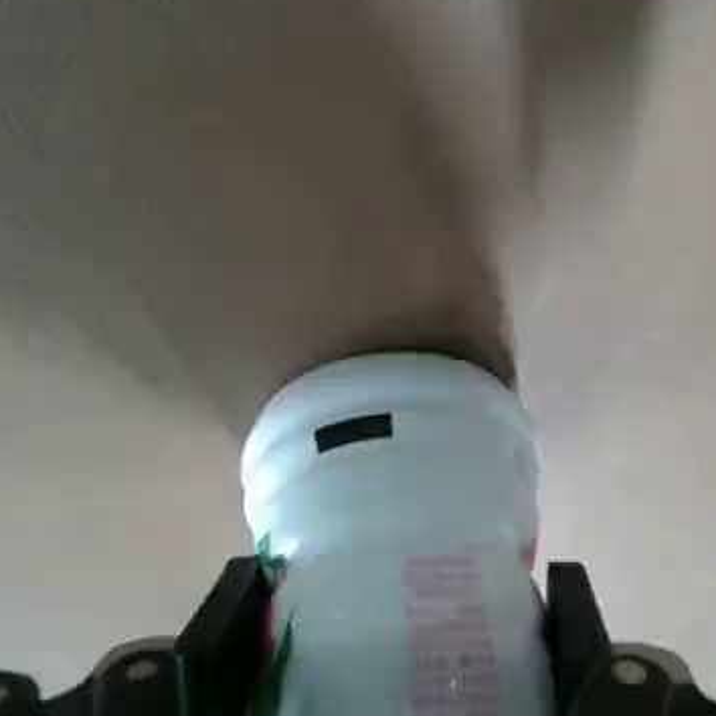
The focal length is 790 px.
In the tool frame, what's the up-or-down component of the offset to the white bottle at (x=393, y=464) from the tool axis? Target offset 3.1 cm up.
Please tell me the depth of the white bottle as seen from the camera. I'd say 13.8 cm.
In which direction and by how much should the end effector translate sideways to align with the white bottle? It comes to 0.2 cm left.
